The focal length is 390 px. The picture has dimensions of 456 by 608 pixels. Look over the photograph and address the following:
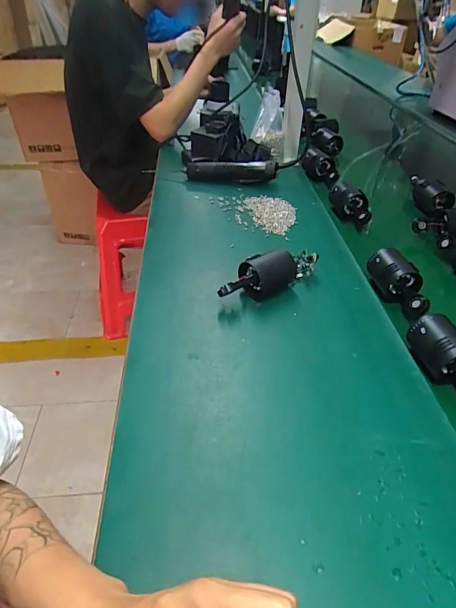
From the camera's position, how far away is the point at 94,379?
141.6cm

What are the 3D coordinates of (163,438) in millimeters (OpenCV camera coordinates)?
(-63, 132, 391)

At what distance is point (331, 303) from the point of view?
0.56m

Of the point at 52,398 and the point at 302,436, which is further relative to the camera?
the point at 52,398

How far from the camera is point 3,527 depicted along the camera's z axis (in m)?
0.32

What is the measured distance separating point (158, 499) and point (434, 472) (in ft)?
0.84

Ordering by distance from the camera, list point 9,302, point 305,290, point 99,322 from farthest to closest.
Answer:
1. point 9,302
2. point 99,322
3. point 305,290

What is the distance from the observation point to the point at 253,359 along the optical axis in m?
0.48

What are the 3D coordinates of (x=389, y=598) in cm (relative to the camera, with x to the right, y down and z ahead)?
(12.0, 21.9, 29.9)

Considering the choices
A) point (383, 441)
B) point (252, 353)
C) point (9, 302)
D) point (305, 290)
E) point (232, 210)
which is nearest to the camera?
point (383, 441)

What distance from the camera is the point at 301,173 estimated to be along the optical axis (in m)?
0.97

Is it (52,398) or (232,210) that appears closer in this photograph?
(232,210)

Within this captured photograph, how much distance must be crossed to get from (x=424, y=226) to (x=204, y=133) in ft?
1.86

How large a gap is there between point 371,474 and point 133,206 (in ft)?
3.69

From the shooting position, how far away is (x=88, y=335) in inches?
62.77

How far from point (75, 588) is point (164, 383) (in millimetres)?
213

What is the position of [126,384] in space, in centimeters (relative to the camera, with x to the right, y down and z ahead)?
(-11.1, 8.8, 43.6)

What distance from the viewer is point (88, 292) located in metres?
1.77

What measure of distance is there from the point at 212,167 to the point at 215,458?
2.217 feet

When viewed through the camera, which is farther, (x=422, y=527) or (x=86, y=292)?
(x=86, y=292)

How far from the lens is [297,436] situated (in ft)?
1.31

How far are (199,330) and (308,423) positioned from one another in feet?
0.59

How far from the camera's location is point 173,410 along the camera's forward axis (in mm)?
417
